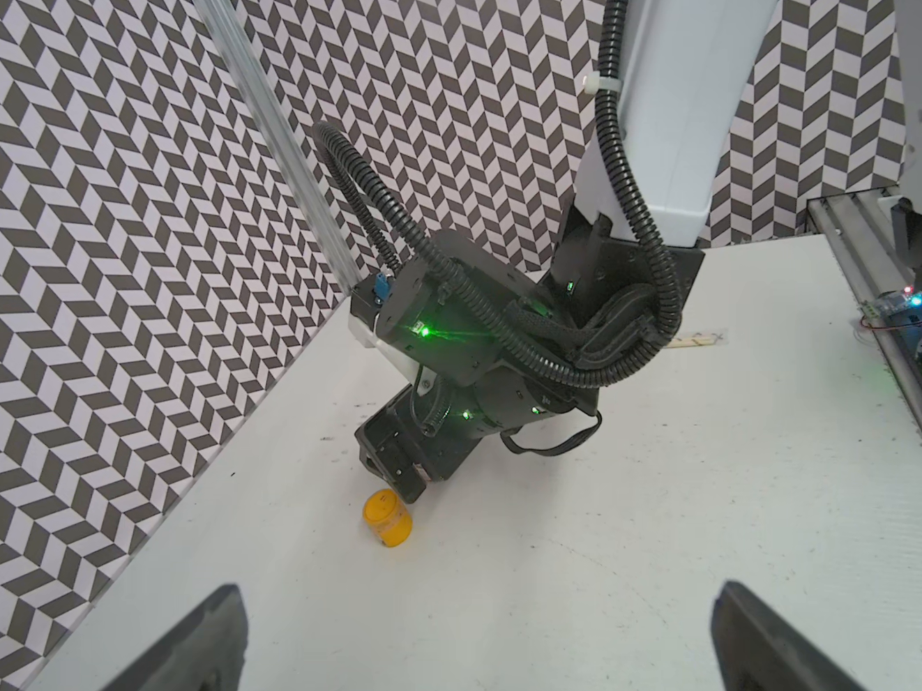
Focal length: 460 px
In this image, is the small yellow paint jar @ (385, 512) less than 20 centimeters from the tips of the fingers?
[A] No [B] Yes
A
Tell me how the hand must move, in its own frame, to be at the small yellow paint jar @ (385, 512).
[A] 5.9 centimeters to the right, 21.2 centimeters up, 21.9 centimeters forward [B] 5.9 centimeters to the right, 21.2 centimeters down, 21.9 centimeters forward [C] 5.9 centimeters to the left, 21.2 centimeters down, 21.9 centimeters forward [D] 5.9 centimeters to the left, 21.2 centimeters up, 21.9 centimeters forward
C
